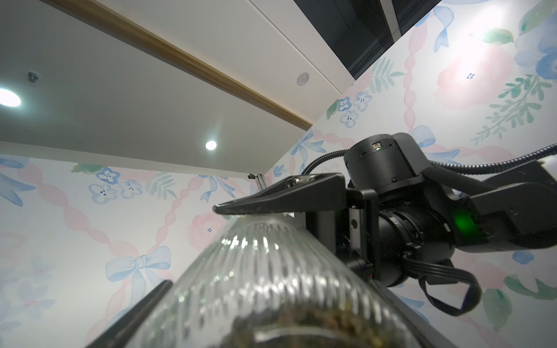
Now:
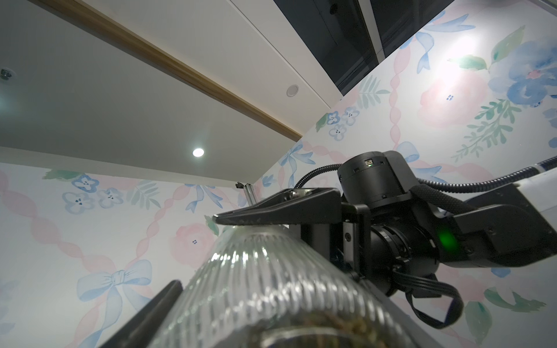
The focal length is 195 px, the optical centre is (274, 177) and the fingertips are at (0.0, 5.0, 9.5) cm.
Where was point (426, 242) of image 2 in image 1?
[440, 226]
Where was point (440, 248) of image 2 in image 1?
[455, 231]
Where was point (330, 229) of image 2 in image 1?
[335, 216]
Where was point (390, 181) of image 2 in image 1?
[400, 164]
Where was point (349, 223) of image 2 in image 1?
[355, 209]
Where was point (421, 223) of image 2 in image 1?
[435, 207]
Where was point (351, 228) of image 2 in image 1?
[357, 214]
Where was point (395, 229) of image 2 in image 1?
[406, 214]
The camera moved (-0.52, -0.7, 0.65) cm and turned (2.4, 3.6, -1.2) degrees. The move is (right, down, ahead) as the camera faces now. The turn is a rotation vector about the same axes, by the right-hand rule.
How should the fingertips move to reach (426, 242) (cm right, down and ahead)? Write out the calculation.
Match in image 1: (440, 226)
Lens distortion: small, but non-square pixels can throw off triangulation
Estimated depth: about 17.3 cm
Right of the camera: about 13.5 cm
Down from the camera: about 5.4 cm
Offset = (right, down, depth) - fingertips = (13.5, 5.4, 17.3) - (0.0, 5.0, 9.5) = (13.5, 0.4, 7.8) cm
If I closed now, would that point be between the fingertips? no
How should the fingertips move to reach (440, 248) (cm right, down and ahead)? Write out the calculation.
Match in image 1: (455, 231)
Lens distortion: small
Without the rotation = (455, 231) rotated by (-2.4, -3.6, 1.2) degrees = (434, 240)
Shift in y = 240 - 248 = -8 px, too small to triangulate
Estimated depth: about 17.8 cm
Right of the camera: about 15.2 cm
Down from the camera: about 6.0 cm
Offset = (right, down, depth) - fingertips = (15.2, 6.0, 17.8) - (0.0, 5.0, 9.5) = (15.2, 1.0, 8.3) cm
If I closed now, would that point be between the fingertips? no
